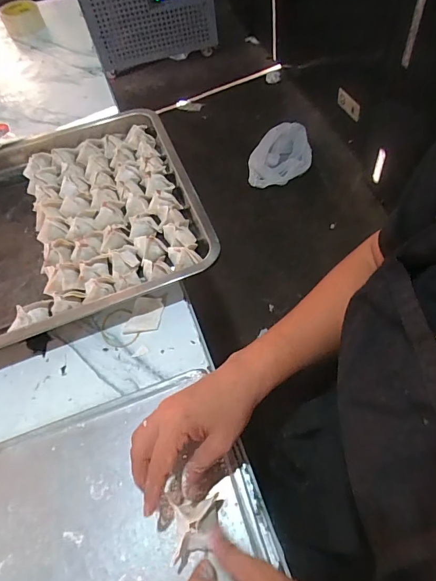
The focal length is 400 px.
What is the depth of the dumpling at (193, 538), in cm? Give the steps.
Edge pixels: (180, 503), (180, 572)
Actual span: about 6.1 cm
Span in pixels = 572 - 503 = 69 px
Depth = focal length * actual span / span in pixels = 400 * 6.1 / 69 = 35.4 cm
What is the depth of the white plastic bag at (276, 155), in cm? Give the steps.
Edge pixels: (281, 123), (281, 186)
Actual span: about 26.2 cm
Span in pixels = 186 - 123 = 63 px
Depth = focal length * actual span / span in pixels = 400 * 26.2 / 63 = 166.3 cm
